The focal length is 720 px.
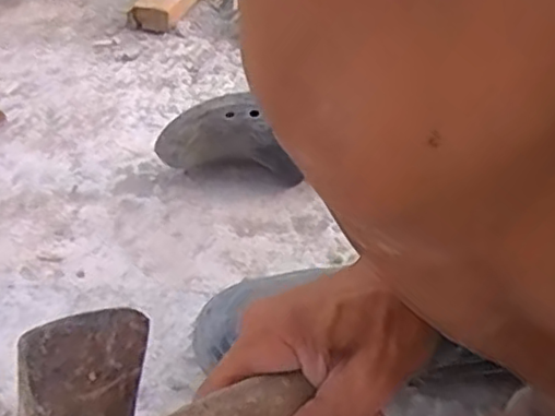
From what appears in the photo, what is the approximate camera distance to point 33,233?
65.8cm

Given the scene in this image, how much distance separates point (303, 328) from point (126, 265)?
1.079 feet

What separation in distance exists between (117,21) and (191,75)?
9.09 inches

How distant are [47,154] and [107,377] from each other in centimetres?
56.1

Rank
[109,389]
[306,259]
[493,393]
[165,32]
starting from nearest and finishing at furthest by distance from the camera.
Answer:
1. [109,389]
2. [493,393]
3. [306,259]
4. [165,32]

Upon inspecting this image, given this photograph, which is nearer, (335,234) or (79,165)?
(335,234)

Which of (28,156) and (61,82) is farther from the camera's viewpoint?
(61,82)

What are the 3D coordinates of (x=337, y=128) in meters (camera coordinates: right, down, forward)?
(0.012, -0.015, 0.139)

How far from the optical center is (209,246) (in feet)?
2.112

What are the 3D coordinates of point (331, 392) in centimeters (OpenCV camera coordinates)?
(2.4, 8.3, 32.5)

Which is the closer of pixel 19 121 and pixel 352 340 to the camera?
pixel 352 340

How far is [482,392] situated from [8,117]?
0.591 m

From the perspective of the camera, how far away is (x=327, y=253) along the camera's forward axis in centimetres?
64.9

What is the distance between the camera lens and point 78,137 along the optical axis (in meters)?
0.790

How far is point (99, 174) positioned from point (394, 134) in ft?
2.065

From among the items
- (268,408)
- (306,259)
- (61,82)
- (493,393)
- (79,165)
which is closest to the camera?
(268,408)

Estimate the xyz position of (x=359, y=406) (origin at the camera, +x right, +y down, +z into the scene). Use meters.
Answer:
(0.037, 0.088, 0.322)

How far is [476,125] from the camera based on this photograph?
0.127 meters

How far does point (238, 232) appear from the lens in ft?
2.182

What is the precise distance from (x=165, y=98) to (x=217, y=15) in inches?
11.92

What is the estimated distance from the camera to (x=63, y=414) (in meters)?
0.235

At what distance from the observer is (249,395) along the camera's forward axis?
1.016ft

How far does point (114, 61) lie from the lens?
95.4 centimetres
